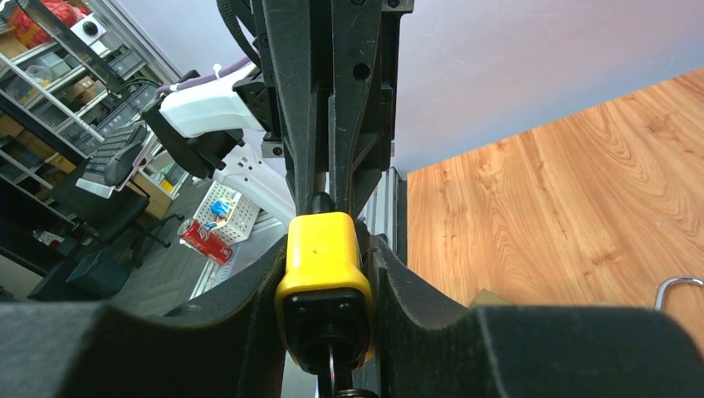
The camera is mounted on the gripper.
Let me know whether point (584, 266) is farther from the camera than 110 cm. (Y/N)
N
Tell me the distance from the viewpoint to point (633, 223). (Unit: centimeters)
47.6 cm
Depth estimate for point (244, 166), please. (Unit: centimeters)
51.5 cm
